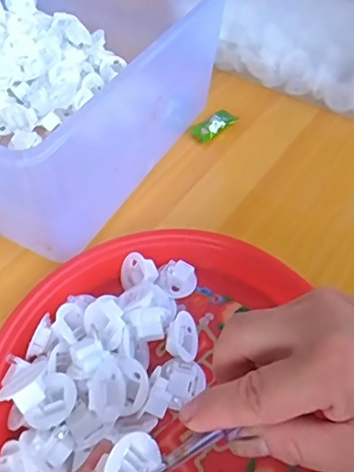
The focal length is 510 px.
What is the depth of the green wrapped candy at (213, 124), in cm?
51.9
